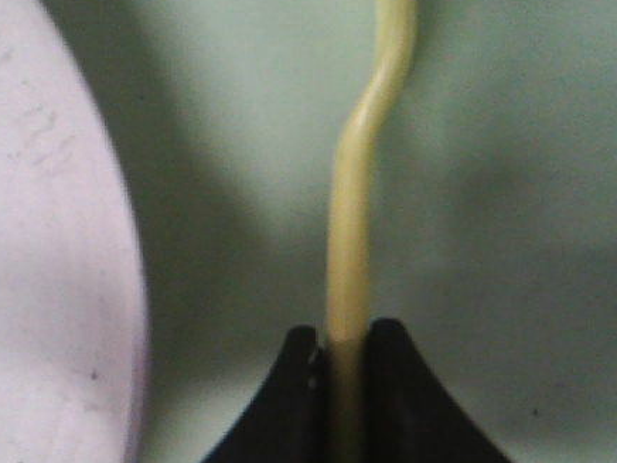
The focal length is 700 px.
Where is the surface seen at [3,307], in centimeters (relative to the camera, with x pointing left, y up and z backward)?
(5.7, -1.4, -13.6)

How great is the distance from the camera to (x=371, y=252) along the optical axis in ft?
0.456

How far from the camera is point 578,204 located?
0.137 m

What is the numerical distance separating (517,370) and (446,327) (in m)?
0.017

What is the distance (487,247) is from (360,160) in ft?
0.109

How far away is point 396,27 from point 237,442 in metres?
0.080

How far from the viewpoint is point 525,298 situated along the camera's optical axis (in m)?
0.140

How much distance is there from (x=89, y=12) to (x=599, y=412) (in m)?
0.128

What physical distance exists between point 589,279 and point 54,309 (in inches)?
4.07

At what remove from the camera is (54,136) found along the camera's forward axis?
0.403ft

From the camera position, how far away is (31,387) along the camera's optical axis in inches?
5.36

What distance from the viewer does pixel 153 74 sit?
0.133 m

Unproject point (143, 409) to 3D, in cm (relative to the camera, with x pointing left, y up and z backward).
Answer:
(3.3, -3.5, -14.4)

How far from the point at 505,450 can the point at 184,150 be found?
8.9 centimetres

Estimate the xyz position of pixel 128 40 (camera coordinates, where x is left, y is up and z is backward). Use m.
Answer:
(0.034, 0.036, -0.132)

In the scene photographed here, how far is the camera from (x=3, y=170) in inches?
5.13

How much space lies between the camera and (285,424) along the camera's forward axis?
0.278ft

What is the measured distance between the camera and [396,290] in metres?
0.140
